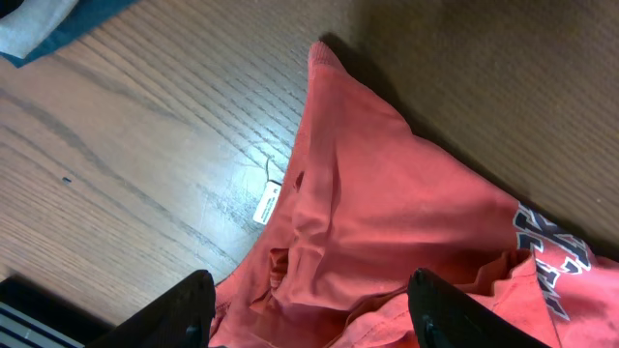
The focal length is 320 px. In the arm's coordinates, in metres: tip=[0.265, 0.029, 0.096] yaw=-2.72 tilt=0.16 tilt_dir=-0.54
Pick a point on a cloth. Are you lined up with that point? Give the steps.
Cloth: pixel (388, 211)
Going straight down, the gripper lands at: (324, 191)
Offset right in the picture ~ 0.036 m
Offset up in the picture ~ -0.014 m
Picture right, in the arm's axes = (cos(yaw), sin(yaw)) = (cos(-2.72), sin(-2.72)) = (-0.912, -0.409)
Picture up, in the arm's axes = (-sin(yaw), cos(yaw)) = (0.409, -0.912)
Move = offset right * picture right + offset up * picture up = 0.036 * (-0.912, -0.409) + (-0.014) * (0.409, -0.912) = (-0.039, -0.002) m
New position = tip + move = (0.265, 0.029) + (-0.039, -0.002) = (0.226, 0.027) m
Length of the move = sqrt((-0.039)**2 + (-0.002)**2) = 0.039 m
Lined up (within 0.02 m)? 0.039 >= 0.02, so no
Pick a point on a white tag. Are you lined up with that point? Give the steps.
White tag: pixel (265, 208)
Going straight down, the gripper lands at: (324, 191)
Offset right in the picture ~ -0.041 m
Offset up in the picture ~ -0.027 m
Picture right, in the arm's axes = (cos(yaw), sin(yaw)) = (cos(-2.72), sin(-2.72)) = (-0.912, -0.409)
Picture up, in the arm's axes = (-sin(yaw), cos(yaw)) = (0.409, -0.912)
Move = offset right * picture right + offset up * picture up = -0.041 * (-0.912, -0.409) + (-0.027) * (0.409, -0.912) = (0.026, 0.041) m
New position = tip + move = (0.265, 0.029) + (0.026, 0.041) = (0.291, 0.070) m
Length of the move = sqrt(0.026**2 + 0.041**2) = 0.049 m
Lined up (within 0.02 m)? 0.049 >= 0.02, so no
